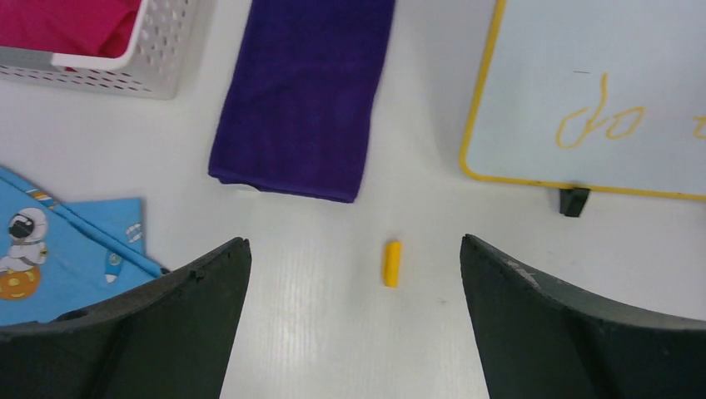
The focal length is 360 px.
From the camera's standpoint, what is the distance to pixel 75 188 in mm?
357

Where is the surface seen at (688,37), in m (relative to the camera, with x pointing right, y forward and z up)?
(0.213, 0.230, 0.105)

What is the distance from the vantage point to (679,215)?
33.9 centimetres

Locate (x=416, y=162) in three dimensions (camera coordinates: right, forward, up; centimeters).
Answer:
(5.7, 35.5, 3.8)

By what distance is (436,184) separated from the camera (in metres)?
0.350

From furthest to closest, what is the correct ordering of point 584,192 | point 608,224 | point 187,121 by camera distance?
point 187,121 → point 608,224 → point 584,192

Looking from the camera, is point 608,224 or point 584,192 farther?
point 608,224

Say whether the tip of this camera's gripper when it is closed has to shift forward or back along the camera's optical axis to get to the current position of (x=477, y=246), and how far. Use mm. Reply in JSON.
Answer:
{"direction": "back", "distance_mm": 21}

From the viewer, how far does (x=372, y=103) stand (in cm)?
36.1

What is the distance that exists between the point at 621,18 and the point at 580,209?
160 mm

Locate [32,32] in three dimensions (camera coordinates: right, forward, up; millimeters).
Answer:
(-292, 321, 152)

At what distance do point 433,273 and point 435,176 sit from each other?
0.093 metres

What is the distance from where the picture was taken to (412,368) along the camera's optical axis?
31.8cm

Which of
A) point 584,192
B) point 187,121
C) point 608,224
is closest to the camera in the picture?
point 584,192

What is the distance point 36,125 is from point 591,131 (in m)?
0.530

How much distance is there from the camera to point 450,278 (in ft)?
1.090

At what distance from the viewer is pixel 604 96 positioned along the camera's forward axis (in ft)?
0.860

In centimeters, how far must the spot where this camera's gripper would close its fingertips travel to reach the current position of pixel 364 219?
19.5

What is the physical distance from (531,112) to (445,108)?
0.101m

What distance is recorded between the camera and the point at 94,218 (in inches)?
13.53

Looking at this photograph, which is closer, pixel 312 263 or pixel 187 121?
pixel 312 263

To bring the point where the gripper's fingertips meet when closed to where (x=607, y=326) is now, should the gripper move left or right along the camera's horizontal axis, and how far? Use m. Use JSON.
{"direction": "right", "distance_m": 0.046}

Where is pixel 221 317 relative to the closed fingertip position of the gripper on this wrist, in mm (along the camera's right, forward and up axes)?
(-43, -33, -20)

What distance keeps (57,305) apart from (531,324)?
400 mm

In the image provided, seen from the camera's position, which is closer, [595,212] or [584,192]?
[584,192]

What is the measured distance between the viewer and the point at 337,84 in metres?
0.358

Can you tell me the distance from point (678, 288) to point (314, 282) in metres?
0.335
